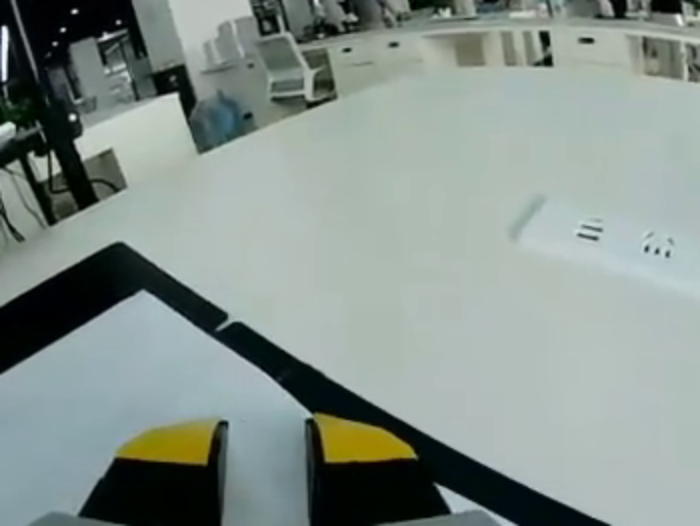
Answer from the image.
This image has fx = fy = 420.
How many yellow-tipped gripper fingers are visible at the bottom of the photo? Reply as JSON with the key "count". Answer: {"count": 2}
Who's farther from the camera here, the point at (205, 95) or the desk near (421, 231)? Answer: The point at (205, 95).
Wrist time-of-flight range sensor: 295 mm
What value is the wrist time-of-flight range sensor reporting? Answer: The wrist time-of-flight range sensor is reporting 295 mm.
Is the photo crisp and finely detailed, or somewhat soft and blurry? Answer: The photo is somewhat soft and blurry, with little fine detail.
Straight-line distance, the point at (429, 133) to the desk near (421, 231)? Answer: 0.7 feet.
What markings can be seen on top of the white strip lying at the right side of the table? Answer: Dark slots
